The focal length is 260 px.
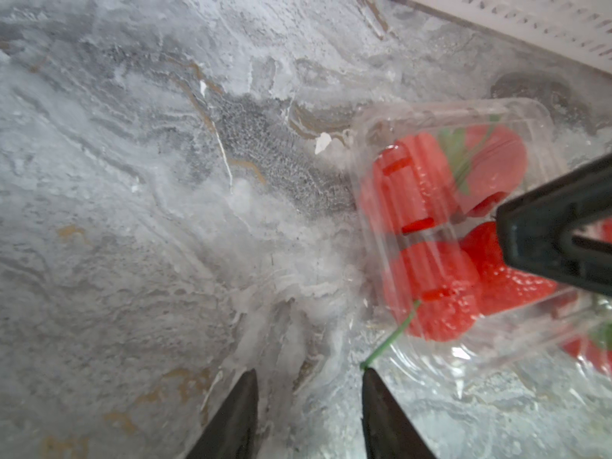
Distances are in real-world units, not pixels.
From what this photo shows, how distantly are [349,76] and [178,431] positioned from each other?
17.5 cm

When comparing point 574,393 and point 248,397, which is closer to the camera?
point 248,397

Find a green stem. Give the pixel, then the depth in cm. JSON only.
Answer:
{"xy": [389, 337], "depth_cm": 12.0}

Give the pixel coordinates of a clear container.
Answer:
(444, 109)

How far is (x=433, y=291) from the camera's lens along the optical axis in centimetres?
10.1

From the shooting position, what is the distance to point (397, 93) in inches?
5.93

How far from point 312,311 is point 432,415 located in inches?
2.97

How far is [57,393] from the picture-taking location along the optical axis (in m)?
0.090

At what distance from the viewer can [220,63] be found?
0.128 meters

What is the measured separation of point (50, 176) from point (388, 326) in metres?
0.155

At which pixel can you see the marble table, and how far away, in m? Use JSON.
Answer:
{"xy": [108, 206], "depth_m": 0.105}

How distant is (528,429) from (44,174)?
0.827 ft

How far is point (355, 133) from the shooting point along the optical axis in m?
0.139

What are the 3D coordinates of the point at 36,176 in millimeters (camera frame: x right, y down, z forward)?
(-104, -19, 101)

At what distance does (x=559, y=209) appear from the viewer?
0.068 meters

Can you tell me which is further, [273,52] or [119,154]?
[273,52]

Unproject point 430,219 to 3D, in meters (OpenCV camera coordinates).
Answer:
(0.050, -0.004, 0.103)

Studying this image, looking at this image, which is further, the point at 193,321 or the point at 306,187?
the point at 306,187

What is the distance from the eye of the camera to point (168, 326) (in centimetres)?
10.2

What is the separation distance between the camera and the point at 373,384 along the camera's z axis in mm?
82
